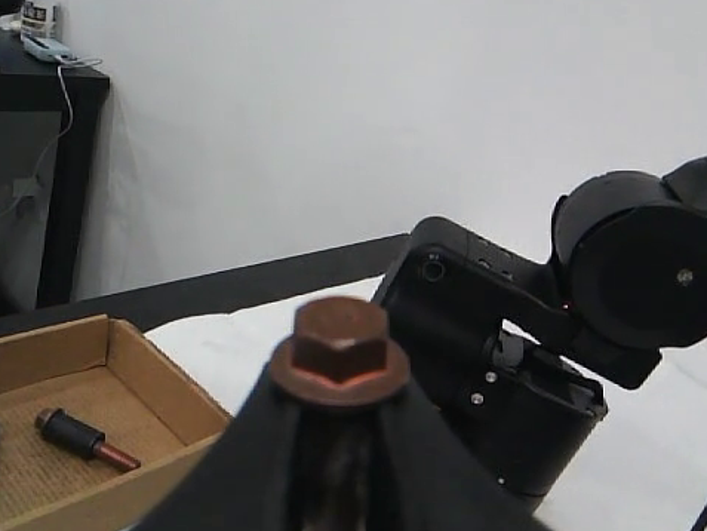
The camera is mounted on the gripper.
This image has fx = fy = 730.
Q1. Which one is closer up, the point at (12, 109) or the held bolt located at (340, 350)? Tell me briefly.
A1. the held bolt located at (340, 350)

Q2. Which one is closer up, the point at (443, 249) or the point at (667, 392)? Tell me briefly.
A2. the point at (443, 249)

Q3. Which one is closer up, the point at (126, 457) or the point at (94, 92)? Tell me briefly.
A3. the point at (126, 457)

Q4. Which one is closer up, the point at (406, 330) or the point at (482, 193)? Tell me briefly.
A4. the point at (406, 330)

Q5. dist the held bolt located at (340, 350) to the point at (443, 249), in cm? Tell me briefly.
A5. Close to 21.5 centimeters.

Q6. How far is the point at (406, 330) from the point at (126, 457), in cm? Tell me briefly.
A6. About 24.1 centimeters.

Q7. Please give distance of the point at (12, 109) from the point at (94, 92). Use cm. Tell me briefly.
A7. Best guess: 14.3 centimeters.

